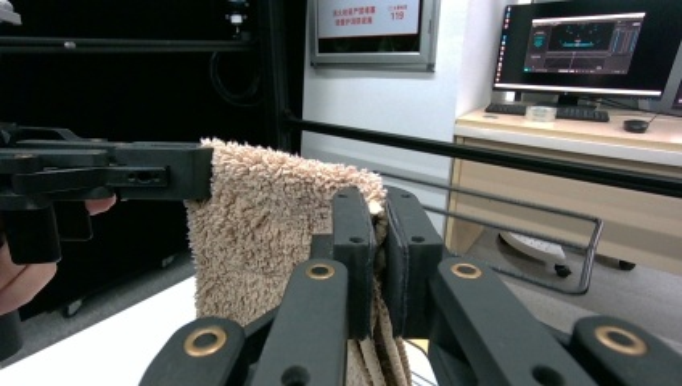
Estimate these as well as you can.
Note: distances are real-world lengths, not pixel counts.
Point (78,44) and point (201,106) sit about 0.49 m from each other.
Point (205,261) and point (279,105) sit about 1.42 m from each other.
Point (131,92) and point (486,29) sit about 1.39 m from each other.
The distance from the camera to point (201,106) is 1.46 m.
